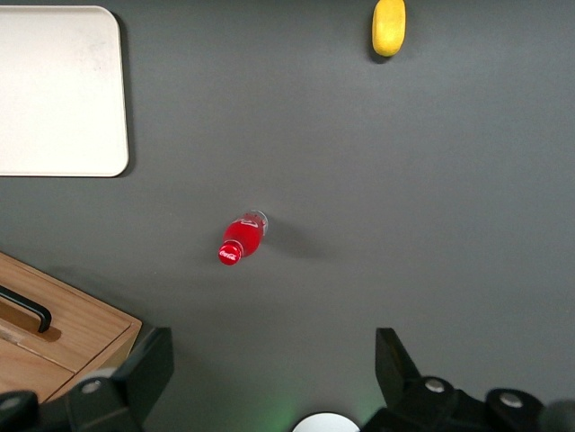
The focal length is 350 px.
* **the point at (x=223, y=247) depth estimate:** 0.45 m.
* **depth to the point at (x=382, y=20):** 0.48 m.
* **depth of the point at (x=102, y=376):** 0.10 m.
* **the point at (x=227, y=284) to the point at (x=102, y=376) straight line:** 0.54 m.
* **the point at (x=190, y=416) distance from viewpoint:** 0.68 m.
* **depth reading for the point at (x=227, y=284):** 0.63 m.
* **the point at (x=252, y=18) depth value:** 0.55 m.
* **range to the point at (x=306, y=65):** 0.56 m.
